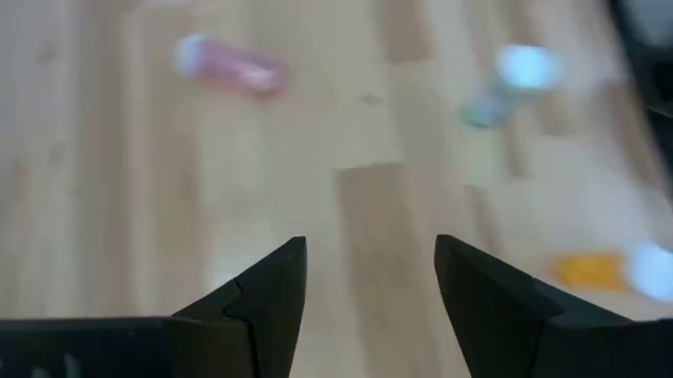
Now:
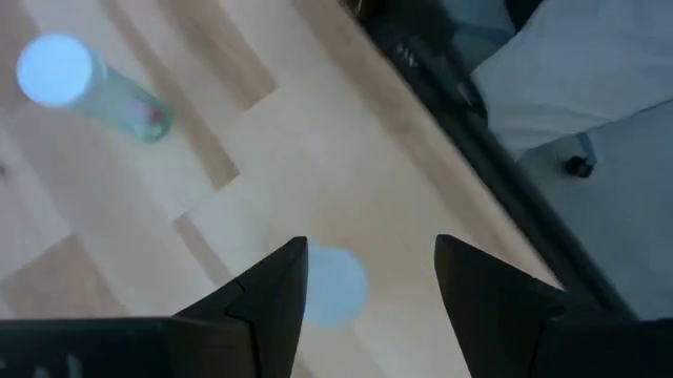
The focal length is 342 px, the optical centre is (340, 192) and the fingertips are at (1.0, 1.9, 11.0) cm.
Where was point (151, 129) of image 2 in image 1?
[488, 120]
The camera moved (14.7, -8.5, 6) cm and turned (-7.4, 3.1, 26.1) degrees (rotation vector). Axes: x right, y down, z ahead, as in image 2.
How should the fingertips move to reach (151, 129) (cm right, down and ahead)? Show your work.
In image 1: (488, 120)
Lens distortion: small
Without the rotation = (488, 120) rotated by (7.4, -3.1, -26.1) degrees = (416, 19)
Shift in x = 416 − 151 = 265 px
Pixels from centre = 416 − 340 = 76 px
Depth = (focal length × move right − pixels from centre × move ahead) ÷ shift = (342 × 14.7 − 76 × 6) ÷ 265 = (5027.4 − 456) ÷ 265 = 4571.4 ÷ 265 = 17.3 cm
Right of the camera = (x − centre x) × depth ÷ focal length = (151 − 340) × 17.3 ÷ 342 = -9.6 cm
Down from the camera = (y − centre y) × depth ÷ focal length = (129 − 192) × 17.3 ÷ 342 = -3.2 cm
From the fingertips = (right, down, depth) − fingertips = (-9.6, -3.2, 17.3) − (1.0, 1.9, 11.0) = (-10.6, -5.1, 6.3) cm
Would the fingertips close on that exact spot? no
